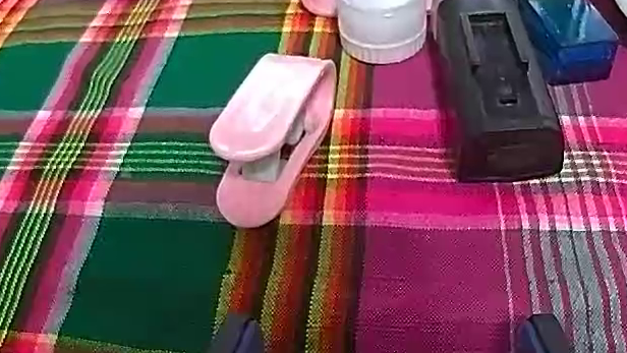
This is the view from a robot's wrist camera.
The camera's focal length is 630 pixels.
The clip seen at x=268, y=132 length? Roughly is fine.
roughly 4 cm
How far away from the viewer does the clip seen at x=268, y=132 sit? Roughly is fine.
roughly 13 cm
